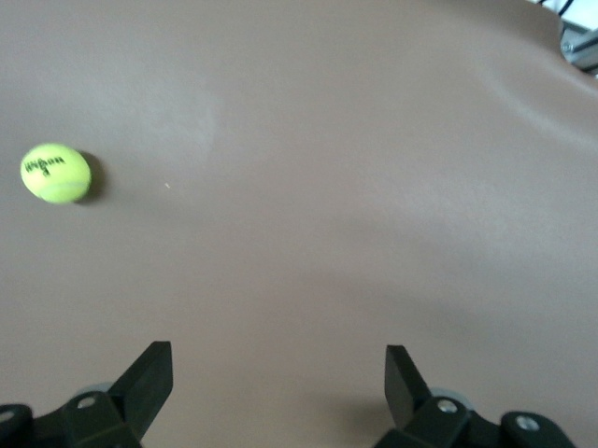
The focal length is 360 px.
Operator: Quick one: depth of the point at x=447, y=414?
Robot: around 10.2 centimeters
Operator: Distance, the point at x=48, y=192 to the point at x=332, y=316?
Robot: around 37.9 centimeters
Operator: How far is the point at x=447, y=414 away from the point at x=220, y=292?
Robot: around 41.5 centimeters
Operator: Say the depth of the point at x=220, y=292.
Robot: around 48.7 centimeters
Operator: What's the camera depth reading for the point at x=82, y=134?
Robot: around 45.5 centimeters
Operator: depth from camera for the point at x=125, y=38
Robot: around 43.9 centimeters
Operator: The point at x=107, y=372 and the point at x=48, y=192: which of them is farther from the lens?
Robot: the point at x=107, y=372
